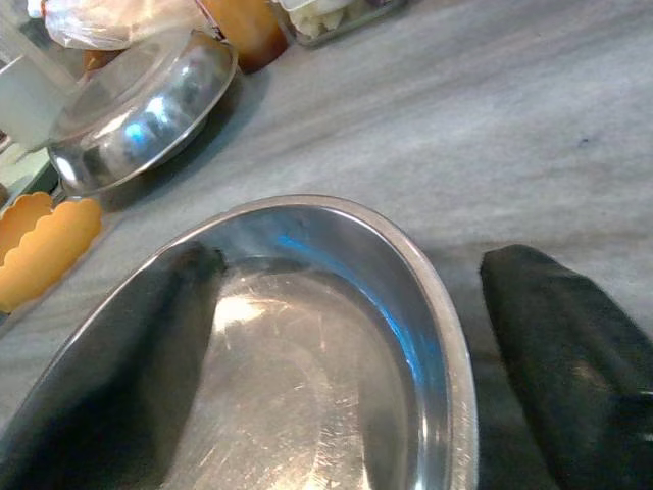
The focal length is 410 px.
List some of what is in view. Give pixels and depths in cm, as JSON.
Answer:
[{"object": "plate", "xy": [306, 389], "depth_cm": 13.1}]

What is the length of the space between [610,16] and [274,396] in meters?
0.180

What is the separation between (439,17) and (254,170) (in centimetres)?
12.7

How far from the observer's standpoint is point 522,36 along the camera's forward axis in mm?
172

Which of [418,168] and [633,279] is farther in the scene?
[418,168]

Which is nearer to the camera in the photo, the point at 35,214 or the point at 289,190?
the point at 289,190

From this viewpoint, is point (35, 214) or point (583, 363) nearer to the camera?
point (583, 363)

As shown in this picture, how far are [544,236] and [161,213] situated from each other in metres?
0.208

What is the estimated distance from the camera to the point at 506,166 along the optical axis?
0.132 m

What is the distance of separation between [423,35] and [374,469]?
20.3 centimetres

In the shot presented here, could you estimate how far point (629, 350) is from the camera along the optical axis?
6.0 cm

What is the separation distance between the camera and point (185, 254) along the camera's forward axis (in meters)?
0.093

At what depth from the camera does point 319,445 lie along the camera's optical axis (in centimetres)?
11.7

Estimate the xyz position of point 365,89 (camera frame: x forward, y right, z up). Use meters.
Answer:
(0.213, 0.020, 0.077)

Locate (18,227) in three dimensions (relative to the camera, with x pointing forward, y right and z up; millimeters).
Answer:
(318, -237, 10)

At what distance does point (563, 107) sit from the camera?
0.444 feet

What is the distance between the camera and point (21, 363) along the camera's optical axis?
8.42 inches

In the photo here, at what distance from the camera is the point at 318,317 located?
14.8 centimetres
